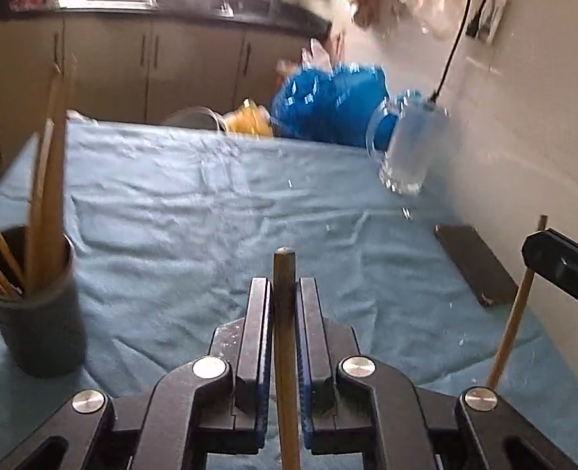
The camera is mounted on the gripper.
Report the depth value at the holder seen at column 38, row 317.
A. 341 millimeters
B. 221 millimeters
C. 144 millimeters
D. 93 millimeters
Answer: B.
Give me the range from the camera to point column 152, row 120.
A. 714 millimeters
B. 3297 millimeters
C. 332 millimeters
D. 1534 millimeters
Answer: D.
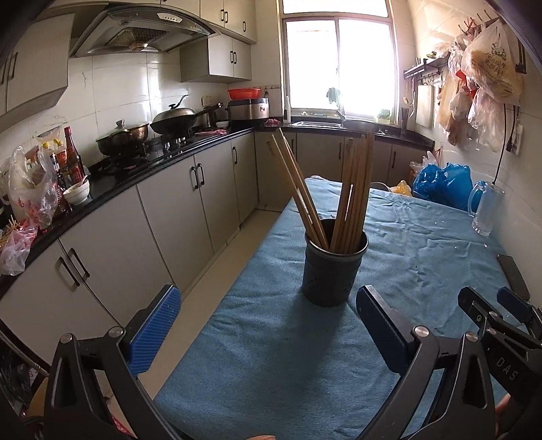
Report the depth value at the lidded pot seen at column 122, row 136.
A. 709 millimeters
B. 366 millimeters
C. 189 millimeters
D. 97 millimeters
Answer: A.
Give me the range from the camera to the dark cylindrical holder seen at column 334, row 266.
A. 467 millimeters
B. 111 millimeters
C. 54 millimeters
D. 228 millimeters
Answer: D.
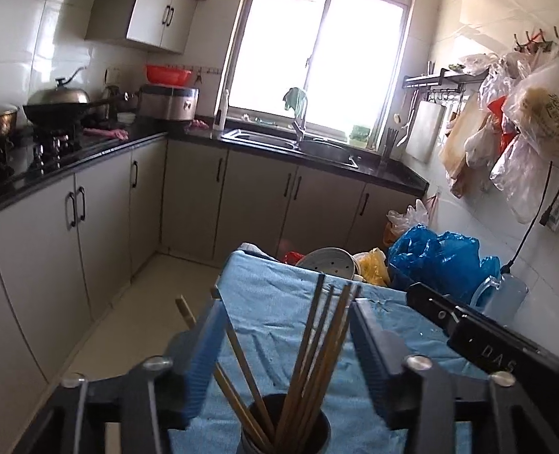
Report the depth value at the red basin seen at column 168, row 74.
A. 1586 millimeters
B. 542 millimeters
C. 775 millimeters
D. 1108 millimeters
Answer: A.
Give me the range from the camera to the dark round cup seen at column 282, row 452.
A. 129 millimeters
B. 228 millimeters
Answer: B.
